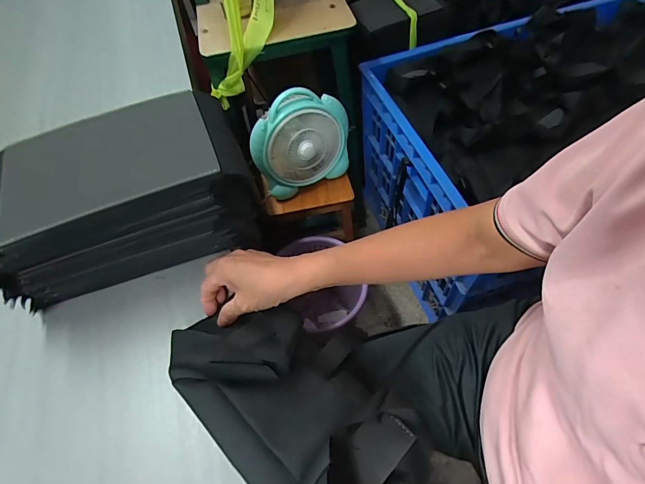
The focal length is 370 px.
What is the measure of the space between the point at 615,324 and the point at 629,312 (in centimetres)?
1.3

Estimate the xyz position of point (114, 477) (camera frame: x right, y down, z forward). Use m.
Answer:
(-0.215, 0.243, 0.381)

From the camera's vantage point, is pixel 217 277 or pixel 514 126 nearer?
pixel 217 277

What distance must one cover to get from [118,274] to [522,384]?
0.47 m

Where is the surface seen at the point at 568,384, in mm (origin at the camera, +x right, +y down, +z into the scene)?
(182, 106, 274)

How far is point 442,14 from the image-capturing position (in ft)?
3.42

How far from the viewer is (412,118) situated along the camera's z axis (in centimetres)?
85.4

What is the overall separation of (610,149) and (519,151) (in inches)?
21.05

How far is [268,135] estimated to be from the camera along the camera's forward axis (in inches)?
31.77

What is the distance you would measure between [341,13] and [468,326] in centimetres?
69.8

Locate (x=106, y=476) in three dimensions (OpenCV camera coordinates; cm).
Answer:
(-22.3, 24.2, 38.1)

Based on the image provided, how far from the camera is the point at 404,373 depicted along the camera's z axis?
48.0 centimetres

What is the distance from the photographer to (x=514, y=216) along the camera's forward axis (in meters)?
0.33

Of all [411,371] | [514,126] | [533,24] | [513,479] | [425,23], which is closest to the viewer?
[513,479]

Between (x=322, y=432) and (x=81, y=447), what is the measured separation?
266mm

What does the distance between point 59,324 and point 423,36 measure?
3.717 ft

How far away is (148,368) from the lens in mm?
434

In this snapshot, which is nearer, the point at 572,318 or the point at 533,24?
the point at 572,318

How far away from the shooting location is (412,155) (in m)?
0.84

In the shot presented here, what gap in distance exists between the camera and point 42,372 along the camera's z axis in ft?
1.45

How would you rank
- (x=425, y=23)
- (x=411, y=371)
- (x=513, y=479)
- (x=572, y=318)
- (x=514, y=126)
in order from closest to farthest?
(x=572, y=318) → (x=513, y=479) → (x=411, y=371) → (x=514, y=126) → (x=425, y=23)

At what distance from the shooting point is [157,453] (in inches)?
15.32
